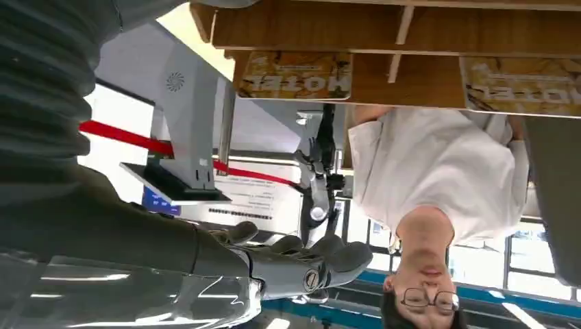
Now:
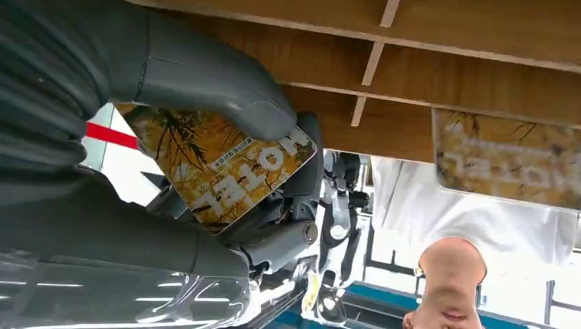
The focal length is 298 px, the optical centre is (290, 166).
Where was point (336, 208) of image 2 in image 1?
[315, 190]
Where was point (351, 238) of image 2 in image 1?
[330, 219]
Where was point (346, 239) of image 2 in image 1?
[325, 220]
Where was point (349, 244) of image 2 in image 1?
[328, 226]
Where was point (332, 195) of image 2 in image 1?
[311, 178]
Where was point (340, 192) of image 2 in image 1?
[318, 176]
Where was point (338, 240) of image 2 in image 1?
[318, 222]
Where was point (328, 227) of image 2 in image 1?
[308, 210]
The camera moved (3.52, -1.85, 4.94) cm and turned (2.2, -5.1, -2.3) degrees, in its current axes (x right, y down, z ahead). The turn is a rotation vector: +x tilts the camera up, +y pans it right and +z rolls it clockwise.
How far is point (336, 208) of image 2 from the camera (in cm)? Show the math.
Match in image 1: (315, 190)
Lens distortion: small
With the camera's turn undone = (315, 190) rotated by (-2.2, 5.1, 2.3) degrees = (341, 203)
Shift in x = 341 - 336 = 5 px, too small to triangulate
Estimated depth ≈ 177.1 cm
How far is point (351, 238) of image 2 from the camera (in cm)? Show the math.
Match in image 1: (330, 219)
Lens distortion: small
With the camera's turn undone = (330, 219) rotated by (-2.2, 5.1, 2.3) degrees = (355, 234)
Shift in x = 355 - 351 = 4 px, too small to triangulate
Estimated depth ≈ 186.4 cm
